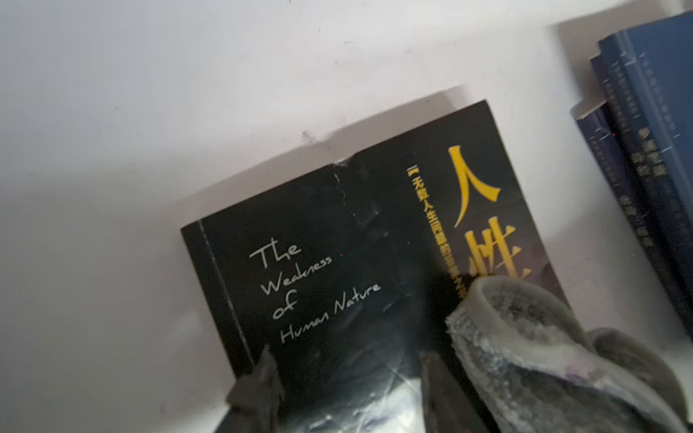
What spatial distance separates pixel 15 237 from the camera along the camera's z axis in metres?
0.12

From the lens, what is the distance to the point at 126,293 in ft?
0.42

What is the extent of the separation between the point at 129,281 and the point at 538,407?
0.484 feet

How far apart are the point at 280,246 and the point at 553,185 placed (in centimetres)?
16.0

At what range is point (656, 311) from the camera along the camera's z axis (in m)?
0.21

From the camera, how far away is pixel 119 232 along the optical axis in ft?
0.42

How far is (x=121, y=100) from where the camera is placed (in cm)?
12.9

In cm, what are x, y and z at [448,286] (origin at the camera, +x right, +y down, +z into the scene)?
(4.3, 2.7, 14.9)

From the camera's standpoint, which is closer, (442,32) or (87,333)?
(87,333)

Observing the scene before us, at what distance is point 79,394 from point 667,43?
33.0cm

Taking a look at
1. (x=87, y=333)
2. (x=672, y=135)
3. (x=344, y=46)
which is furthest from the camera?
(x=672, y=135)

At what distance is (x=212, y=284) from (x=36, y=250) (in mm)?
60

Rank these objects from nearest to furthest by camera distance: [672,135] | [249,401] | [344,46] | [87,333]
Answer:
[249,401] → [87,333] → [344,46] → [672,135]

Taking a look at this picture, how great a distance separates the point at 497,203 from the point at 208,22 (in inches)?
5.88

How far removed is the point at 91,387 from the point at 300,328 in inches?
2.88

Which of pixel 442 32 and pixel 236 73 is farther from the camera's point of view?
pixel 442 32

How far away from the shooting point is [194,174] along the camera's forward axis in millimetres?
136

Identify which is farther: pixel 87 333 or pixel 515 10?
pixel 515 10

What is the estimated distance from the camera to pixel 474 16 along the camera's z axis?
18.7cm

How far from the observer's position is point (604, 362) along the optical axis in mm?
116

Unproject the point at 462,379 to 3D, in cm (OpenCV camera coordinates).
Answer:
(4.7, 6.1, 14.7)

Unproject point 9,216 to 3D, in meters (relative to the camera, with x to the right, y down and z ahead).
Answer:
(-0.116, -0.001, 0.118)

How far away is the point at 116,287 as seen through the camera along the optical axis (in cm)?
12.7
